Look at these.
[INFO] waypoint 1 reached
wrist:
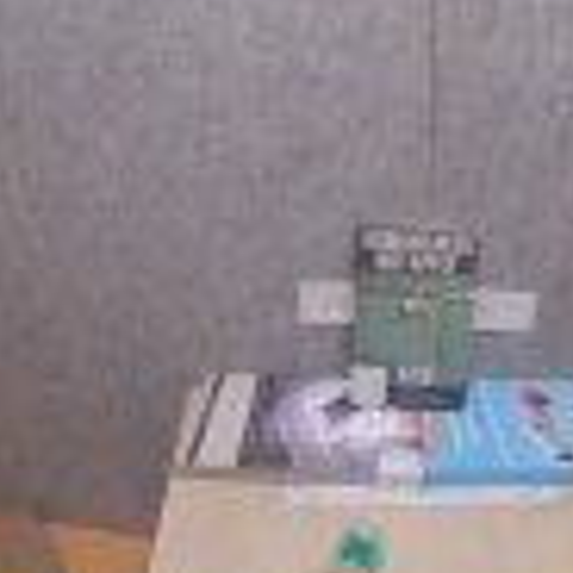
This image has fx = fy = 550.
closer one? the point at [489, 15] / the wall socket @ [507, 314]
The point at [489, 15].
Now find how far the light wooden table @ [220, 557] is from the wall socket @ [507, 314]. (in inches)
17.4 inches.
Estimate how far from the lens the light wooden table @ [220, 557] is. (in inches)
17.6 inches.
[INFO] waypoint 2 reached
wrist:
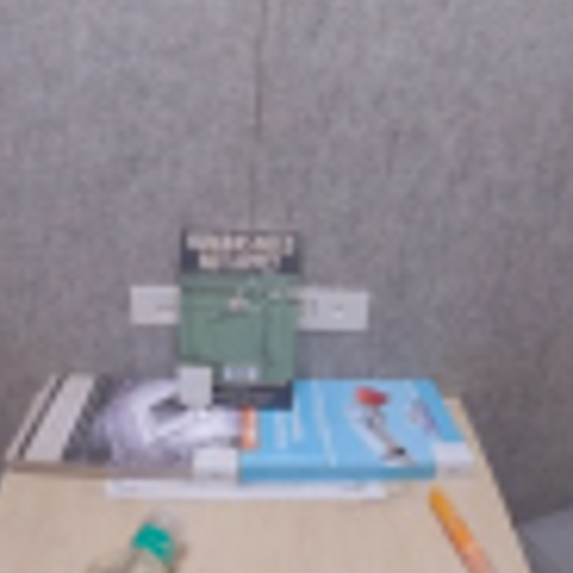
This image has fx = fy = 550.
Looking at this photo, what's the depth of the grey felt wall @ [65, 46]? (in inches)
22.1 inches.
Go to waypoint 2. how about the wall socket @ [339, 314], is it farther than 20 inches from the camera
Yep.
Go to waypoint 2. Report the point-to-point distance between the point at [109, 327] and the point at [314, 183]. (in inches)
12.3 inches.
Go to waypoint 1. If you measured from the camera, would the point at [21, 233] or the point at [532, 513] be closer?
The point at [532, 513].
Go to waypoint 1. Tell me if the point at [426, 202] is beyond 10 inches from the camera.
Yep.
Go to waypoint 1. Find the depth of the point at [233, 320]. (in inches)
26.9 inches.
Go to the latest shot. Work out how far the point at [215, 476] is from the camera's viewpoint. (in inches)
20.9 inches.
